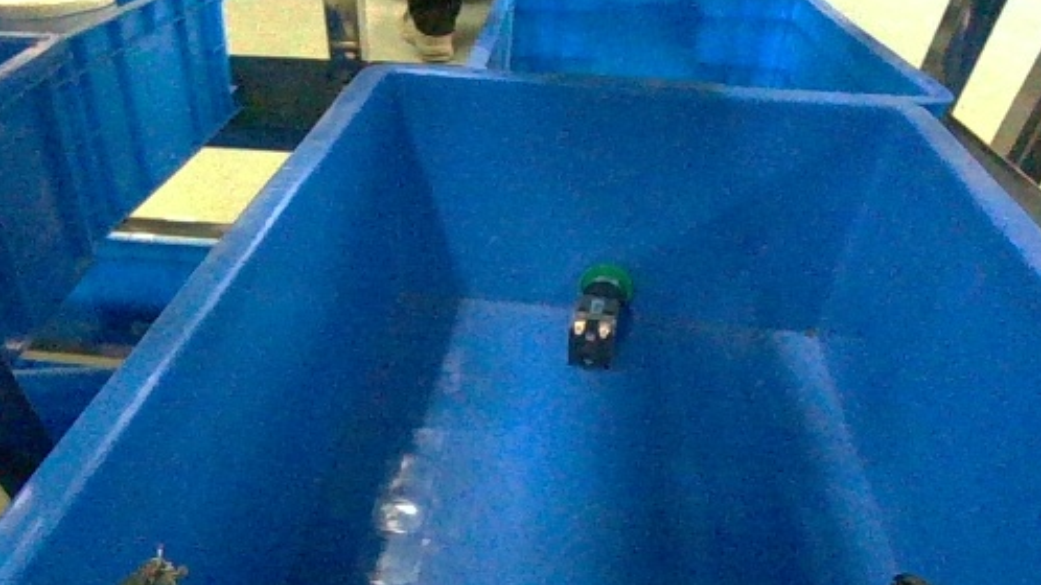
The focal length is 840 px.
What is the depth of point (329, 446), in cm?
49.2
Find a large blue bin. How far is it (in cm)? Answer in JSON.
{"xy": [741, 36], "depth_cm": 91.5}
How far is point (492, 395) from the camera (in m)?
0.559
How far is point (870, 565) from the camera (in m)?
0.448
